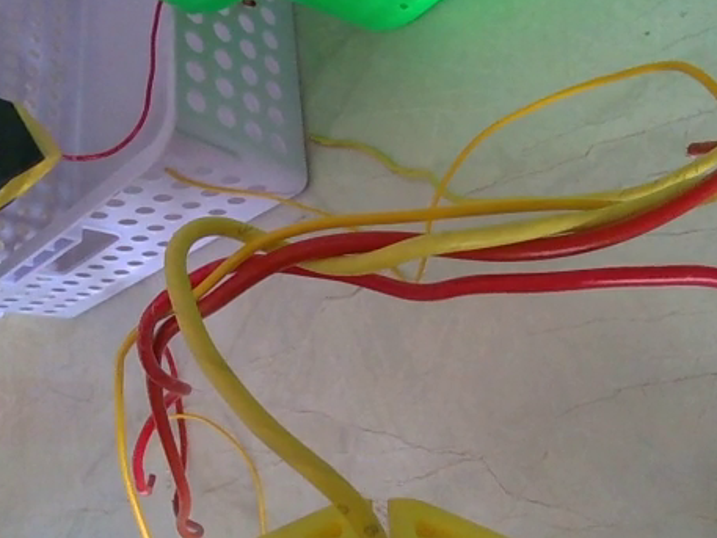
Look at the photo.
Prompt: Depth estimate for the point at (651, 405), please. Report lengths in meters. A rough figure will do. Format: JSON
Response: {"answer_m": 0.18}

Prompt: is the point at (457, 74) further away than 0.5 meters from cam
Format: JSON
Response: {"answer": false}

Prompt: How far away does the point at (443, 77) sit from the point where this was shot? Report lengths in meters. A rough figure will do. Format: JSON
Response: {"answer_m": 0.26}

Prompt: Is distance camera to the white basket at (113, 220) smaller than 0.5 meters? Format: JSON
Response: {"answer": true}

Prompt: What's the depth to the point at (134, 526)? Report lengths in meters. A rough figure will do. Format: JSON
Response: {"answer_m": 0.34}

